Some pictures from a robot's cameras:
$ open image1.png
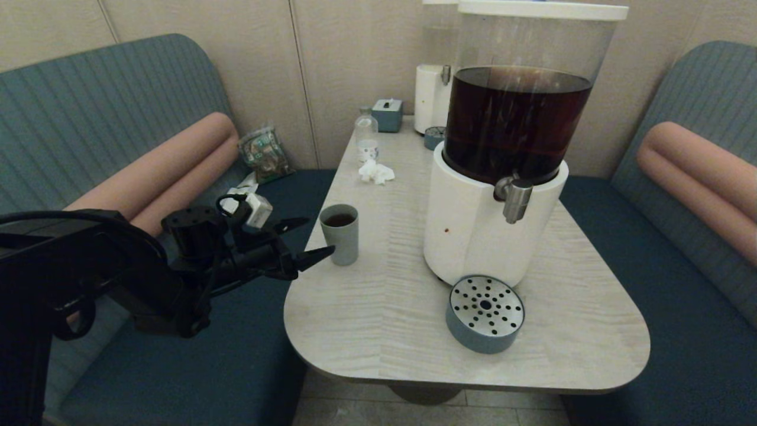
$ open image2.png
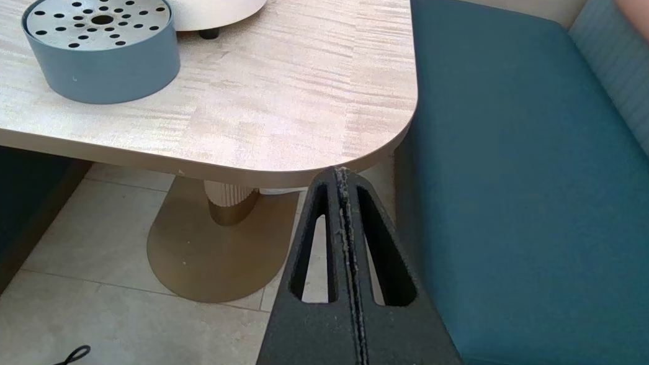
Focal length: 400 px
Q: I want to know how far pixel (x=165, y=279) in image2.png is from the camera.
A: 959 millimeters.
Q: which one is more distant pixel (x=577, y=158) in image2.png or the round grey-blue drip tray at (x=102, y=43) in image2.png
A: Pixel (x=577, y=158) in image2.png.
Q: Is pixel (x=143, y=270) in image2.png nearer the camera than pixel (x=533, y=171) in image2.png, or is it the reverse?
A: Pixel (x=533, y=171) in image2.png.
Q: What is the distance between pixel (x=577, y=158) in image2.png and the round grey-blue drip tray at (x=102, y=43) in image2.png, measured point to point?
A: 899 millimeters.
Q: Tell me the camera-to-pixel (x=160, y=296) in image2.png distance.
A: 927 millimeters.
